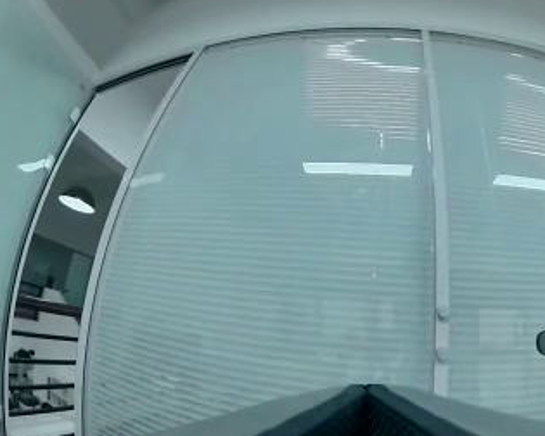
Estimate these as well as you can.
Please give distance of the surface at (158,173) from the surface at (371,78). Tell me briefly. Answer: Close to 83.3 centimeters.
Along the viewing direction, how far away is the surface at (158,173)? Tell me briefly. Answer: It's roughly 99.4 centimeters from the lens.
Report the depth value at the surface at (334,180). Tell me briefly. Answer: About 73.1 centimeters.
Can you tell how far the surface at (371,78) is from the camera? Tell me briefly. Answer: The surface at (371,78) sits about 87.6 centimeters away.
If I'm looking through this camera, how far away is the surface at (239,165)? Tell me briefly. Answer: Approximately 87.2 centimeters.
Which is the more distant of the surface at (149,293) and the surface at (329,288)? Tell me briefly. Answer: The surface at (149,293) lies farther out.
